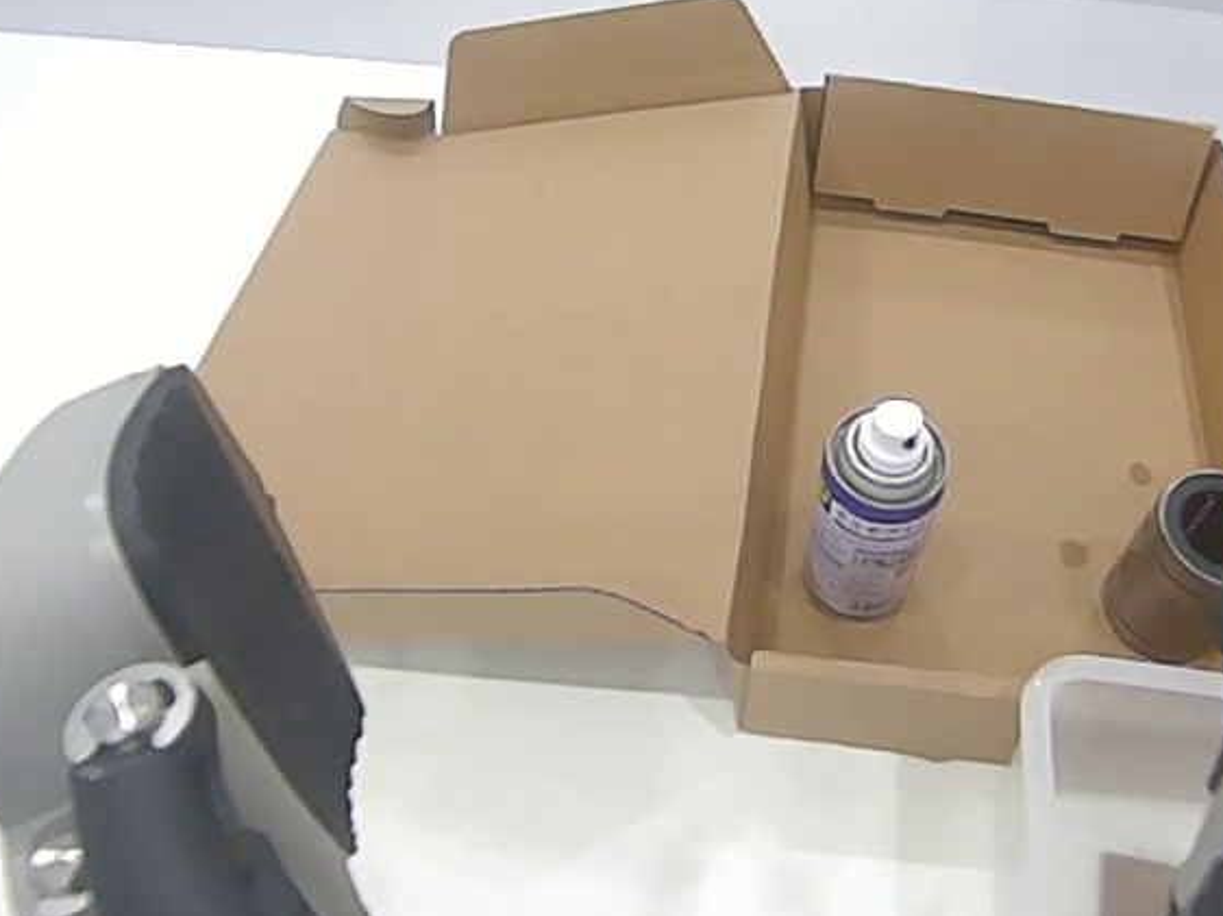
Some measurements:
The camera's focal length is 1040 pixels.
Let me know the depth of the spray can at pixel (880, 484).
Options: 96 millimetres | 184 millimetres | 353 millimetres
353 millimetres
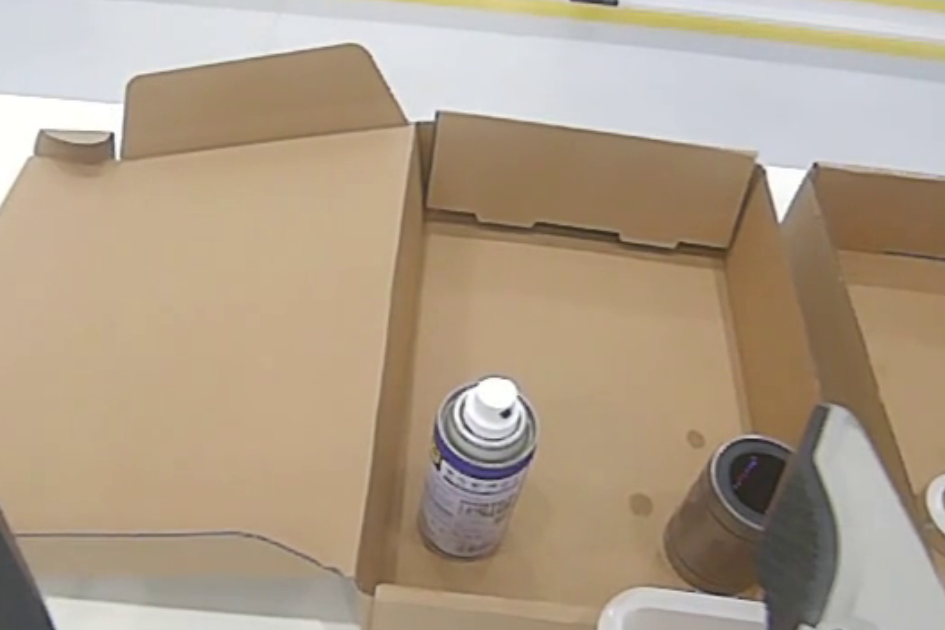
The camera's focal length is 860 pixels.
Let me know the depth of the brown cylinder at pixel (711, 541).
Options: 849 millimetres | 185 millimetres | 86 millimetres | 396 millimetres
396 millimetres
